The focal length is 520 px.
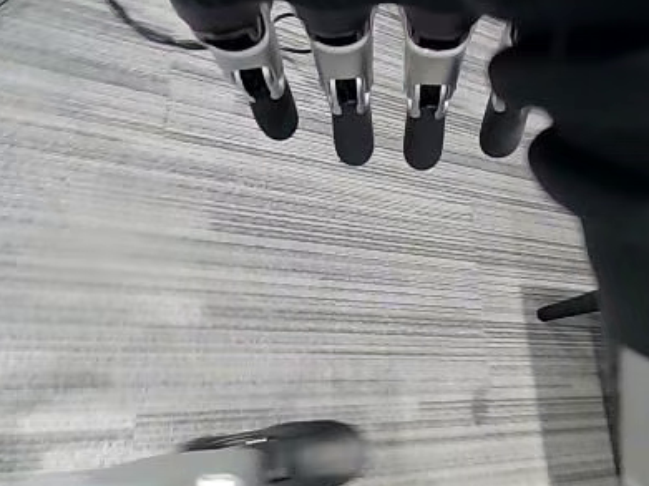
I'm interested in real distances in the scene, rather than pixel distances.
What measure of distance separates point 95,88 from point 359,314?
0.407 metres

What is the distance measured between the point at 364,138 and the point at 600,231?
0.133 meters

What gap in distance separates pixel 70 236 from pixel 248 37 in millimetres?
516

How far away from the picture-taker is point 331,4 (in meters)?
0.089

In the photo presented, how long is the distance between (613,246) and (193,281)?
575 mm

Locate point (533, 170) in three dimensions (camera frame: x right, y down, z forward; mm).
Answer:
(31, -11, 73)

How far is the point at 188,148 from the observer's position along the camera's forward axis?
25.69 inches

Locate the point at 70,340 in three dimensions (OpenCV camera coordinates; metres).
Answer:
(-0.242, 0.095, 0.550)

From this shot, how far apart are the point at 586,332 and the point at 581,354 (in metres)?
0.040

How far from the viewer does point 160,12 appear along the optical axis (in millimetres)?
698

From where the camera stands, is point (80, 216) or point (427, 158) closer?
point (427, 158)

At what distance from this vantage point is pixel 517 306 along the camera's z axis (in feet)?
2.507

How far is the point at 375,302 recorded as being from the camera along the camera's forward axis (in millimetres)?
675

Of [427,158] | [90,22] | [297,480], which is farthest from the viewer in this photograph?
[90,22]

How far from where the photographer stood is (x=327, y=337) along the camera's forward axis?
2.096ft

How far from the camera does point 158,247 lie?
1.981ft

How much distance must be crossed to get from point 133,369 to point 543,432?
1.792ft

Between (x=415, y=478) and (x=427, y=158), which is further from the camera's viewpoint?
(x=415, y=478)

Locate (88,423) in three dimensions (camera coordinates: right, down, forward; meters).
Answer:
(-0.219, 0.171, 0.534)

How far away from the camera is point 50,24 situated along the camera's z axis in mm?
650

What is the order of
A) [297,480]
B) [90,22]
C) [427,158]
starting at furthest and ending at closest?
[90,22]
[297,480]
[427,158]

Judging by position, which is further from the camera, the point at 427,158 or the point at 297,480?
the point at 297,480

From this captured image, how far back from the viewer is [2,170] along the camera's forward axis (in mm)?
583
